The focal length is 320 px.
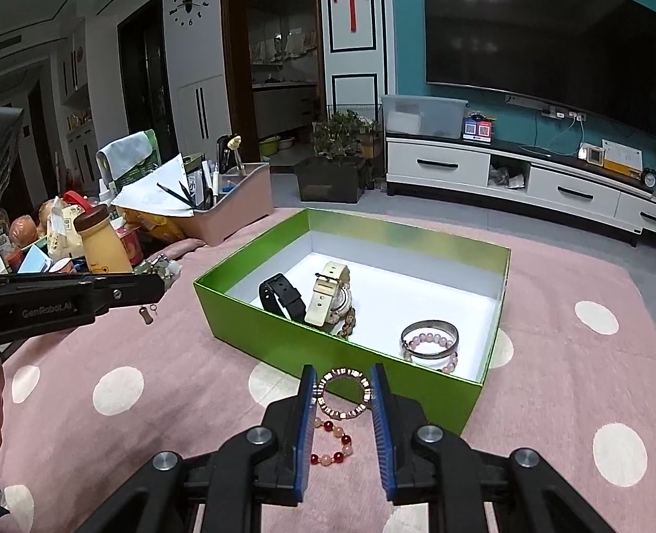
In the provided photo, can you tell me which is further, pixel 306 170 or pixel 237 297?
pixel 306 170

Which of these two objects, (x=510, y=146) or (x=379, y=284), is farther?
(x=510, y=146)

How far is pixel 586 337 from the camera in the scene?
277 mm

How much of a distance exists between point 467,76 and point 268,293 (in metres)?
1.94

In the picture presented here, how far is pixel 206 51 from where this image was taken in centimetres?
220.9

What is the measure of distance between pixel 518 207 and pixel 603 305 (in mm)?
1547

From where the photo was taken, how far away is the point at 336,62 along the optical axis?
187.9 centimetres

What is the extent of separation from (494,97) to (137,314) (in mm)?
2091

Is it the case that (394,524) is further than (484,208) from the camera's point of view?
No

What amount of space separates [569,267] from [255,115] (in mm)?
3124

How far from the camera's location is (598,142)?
1359 millimetres

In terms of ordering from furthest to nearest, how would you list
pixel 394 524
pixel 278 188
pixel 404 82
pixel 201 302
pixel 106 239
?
pixel 278 188 → pixel 404 82 → pixel 106 239 → pixel 201 302 → pixel 394 524

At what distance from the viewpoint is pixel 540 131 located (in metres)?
1.55

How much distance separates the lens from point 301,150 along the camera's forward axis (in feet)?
11.13

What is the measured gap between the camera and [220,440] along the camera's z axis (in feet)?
0.75

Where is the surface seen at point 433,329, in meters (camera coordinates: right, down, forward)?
(0.113, 0.066, 0.323)

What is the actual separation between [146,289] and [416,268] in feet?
1.03

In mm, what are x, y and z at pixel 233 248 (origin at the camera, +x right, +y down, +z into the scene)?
(-156, -31, 518)

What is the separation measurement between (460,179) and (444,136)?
26.6cm

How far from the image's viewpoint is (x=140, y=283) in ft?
0.56

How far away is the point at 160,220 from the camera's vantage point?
1.688 feet

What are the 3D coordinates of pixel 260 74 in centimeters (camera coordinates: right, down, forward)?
(-86.9, -242.9, 344.1)

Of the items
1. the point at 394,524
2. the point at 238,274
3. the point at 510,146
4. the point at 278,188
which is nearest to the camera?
the point at 394,524
